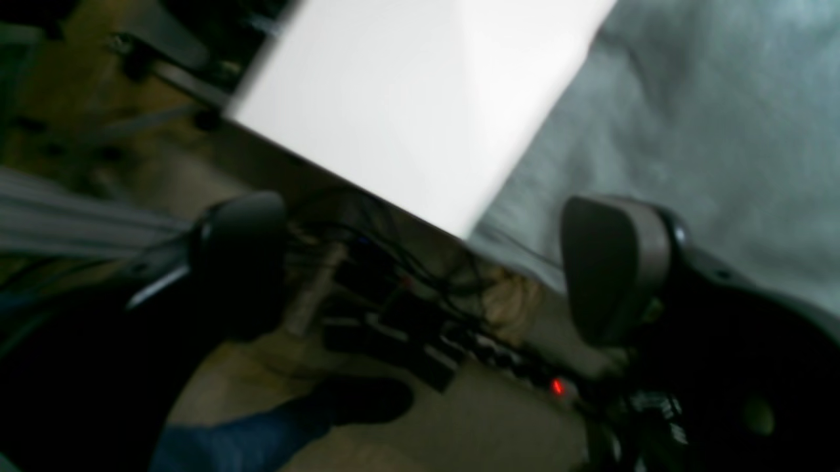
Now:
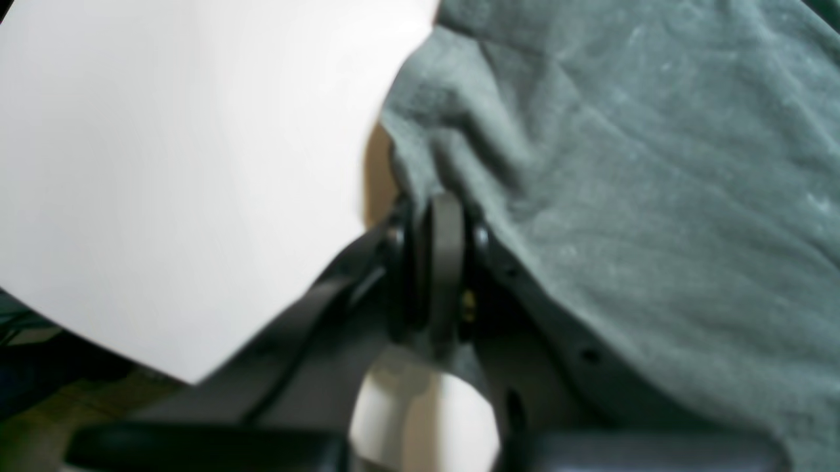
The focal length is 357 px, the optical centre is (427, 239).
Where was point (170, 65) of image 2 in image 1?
[431, 46]
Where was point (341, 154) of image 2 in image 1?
[538, 93]
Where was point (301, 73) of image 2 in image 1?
[513, 45]
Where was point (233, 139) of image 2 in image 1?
[468, 87]
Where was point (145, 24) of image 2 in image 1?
[418, 23]
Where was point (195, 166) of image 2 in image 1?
[444, 103]
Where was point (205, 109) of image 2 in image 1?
[452, 70]
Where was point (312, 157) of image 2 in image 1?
[518, 96]
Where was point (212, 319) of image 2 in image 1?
[450, 194]
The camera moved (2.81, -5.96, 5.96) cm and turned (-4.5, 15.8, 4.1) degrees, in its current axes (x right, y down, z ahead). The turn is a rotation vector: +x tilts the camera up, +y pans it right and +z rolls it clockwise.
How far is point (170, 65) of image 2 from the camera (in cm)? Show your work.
Same point in image 1: (431, 46)
Lens distortion: small
Corrected for the turn = (431, 46) rotated by (4.5, -15.8, -4.1) degrees = (311, 3)
Shift in x = 311 - 170 = 141 px
Pixels from centre = 311 - 427 = -116 px
Depth = (focal length * move right - pixels from centre * move ahead) / shift = (357 * 2.81 - (-116) * 5.96) / 141 = (1003.17 - (-691.36)) / 141 = 1694.53 / 141 = 12.0 cm
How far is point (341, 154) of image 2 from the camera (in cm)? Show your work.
Same point in image 1: (538, 93)
Lens distortion: small
Corrected for the turn = (538, 93) rotated by (4.5, -15.8, -4.1) degrees = (427, 62)
Shift in y = 62 - 154 = -92 px
Pixels from centre = 62 - 239 = -177 px
Depth = (focal length * move down - pixels from centre * move ahead) / shift = (357 * (-5.96) - (-177) * 5.96) / (-92) = (-2127.72 - (-1054.92)) / (-92) = -1072.8 / (-92) = 11.7 cm
